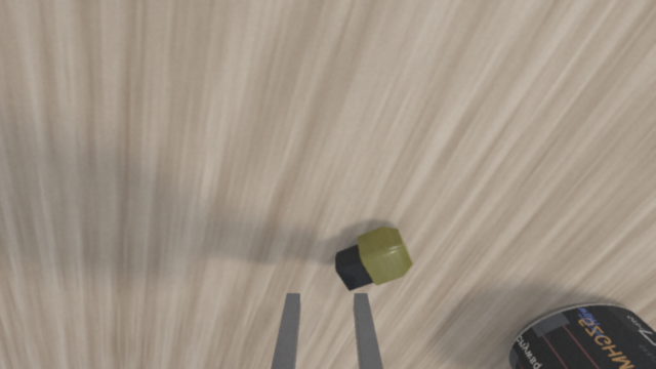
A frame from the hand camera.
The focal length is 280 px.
deeper object, the surface at 545,25 vs the surface at 498,197:
The surface at 498,197
the plug at 373,258 z distance from camera:
0.120 meters
the surface at 601,224 camera depth:
0.133 meters
d(the plug at 373,258, the surface at 545,25):
0.104 meters
nearest to cam (the surface at 286,23|the surface at 340,353):
The surface at 286,23
the surface at 271,29 distance from lens:
0.095 meters
distance between the surface at 231,7 and the surface at 340,353:
0.191 meters
the surface at 231,7 distance from lens:
0.093 meters
